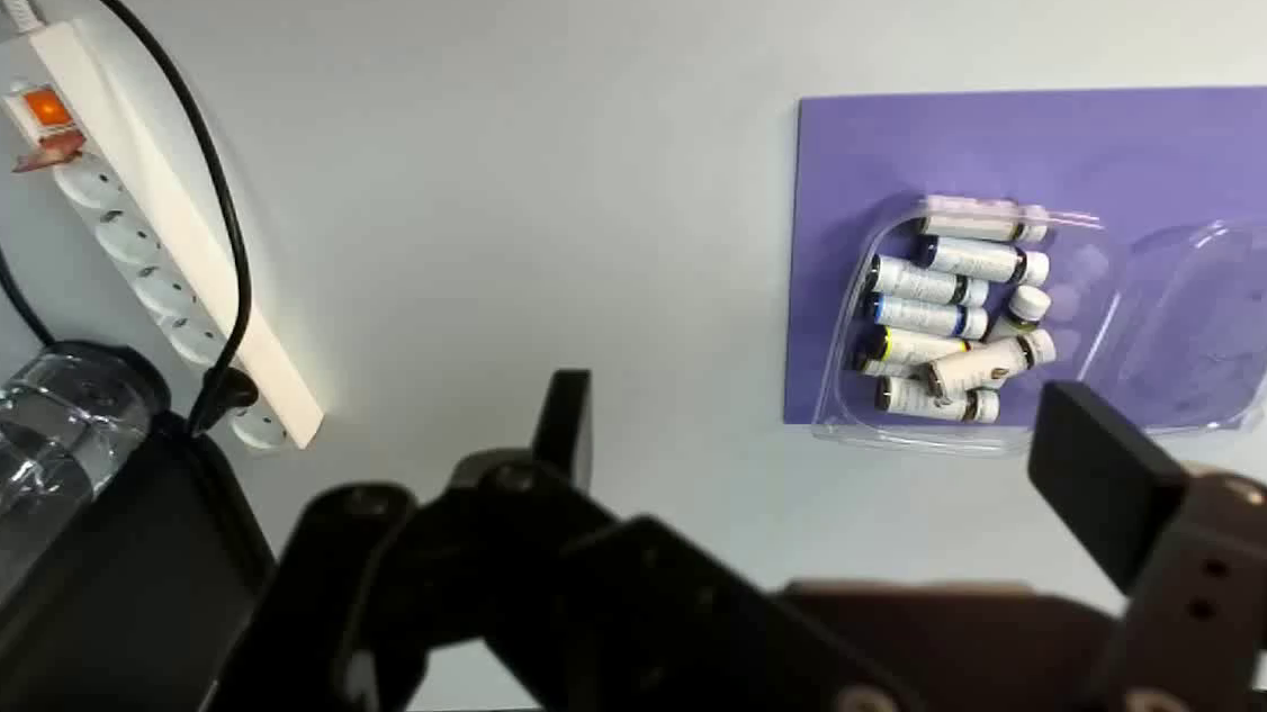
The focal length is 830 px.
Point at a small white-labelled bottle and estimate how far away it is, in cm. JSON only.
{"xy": [900, 395], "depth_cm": 54.8}
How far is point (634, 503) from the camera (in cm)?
69.2
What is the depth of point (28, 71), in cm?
45.7
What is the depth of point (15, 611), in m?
0.500
